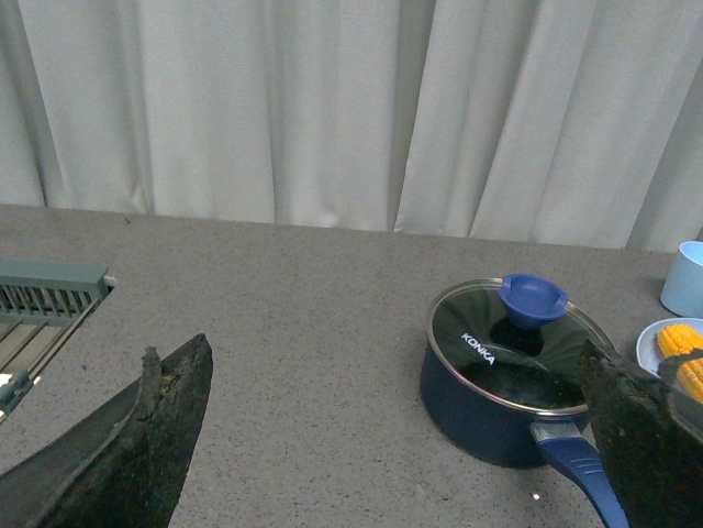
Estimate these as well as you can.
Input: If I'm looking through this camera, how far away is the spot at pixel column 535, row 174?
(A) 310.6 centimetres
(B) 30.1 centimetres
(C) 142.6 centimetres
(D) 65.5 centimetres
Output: (D)
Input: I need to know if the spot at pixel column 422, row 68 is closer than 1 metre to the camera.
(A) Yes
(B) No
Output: (A)
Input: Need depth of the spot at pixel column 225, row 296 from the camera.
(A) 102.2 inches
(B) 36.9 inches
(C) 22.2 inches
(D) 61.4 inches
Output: (C)
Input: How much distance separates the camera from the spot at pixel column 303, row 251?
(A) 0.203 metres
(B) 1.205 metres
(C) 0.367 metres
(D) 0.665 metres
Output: (D)
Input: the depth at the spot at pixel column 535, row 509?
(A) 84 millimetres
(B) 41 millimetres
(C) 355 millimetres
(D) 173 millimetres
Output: (C)
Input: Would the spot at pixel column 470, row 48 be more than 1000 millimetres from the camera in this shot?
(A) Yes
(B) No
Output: (B)
